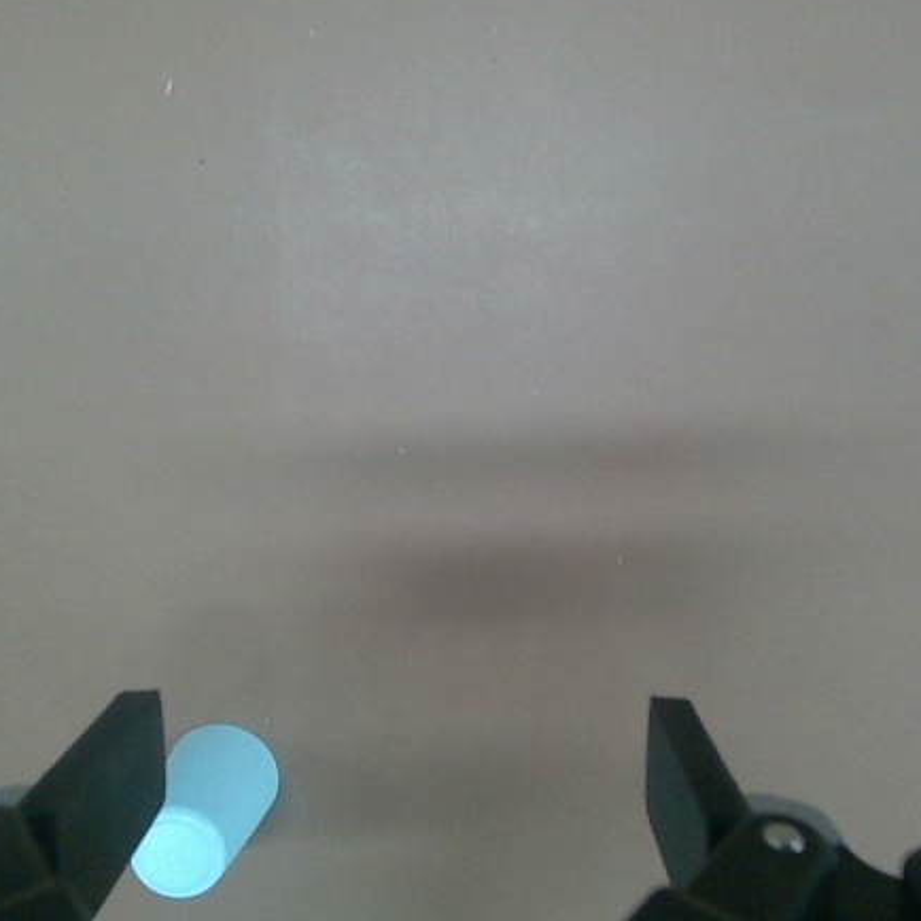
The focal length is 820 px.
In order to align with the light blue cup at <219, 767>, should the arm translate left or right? left
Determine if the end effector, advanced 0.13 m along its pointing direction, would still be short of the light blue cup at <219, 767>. yes
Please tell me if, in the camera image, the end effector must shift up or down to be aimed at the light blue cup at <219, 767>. down
